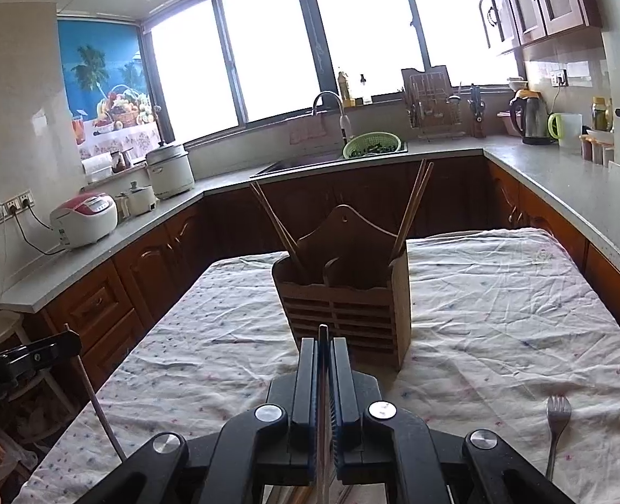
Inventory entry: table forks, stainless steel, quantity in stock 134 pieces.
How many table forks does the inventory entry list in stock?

The entry lists 134 pieces in stock.

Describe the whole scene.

This is a kitchen with dark wooden cabinets, pale countertops and a row of bright windows above the sink. A table covered with a cloth stands in front, and small appliances and containers sit along the counters. A dark gripper reaches in from the bottom of the view.

0.9 meters: is the cloth-covered desk at x=501, y=301 farther than that from the camera? Write 1 for yes and 0 for no.

0

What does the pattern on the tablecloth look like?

It is a pale cloth scattered with small coloured marks.

How far does the cloth-covered desk at x=501, y=301 sit from the slatted wooden utensil holder at x=345, y=307?

about 0.25 meters

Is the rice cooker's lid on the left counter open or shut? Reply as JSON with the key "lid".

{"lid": "shut"}

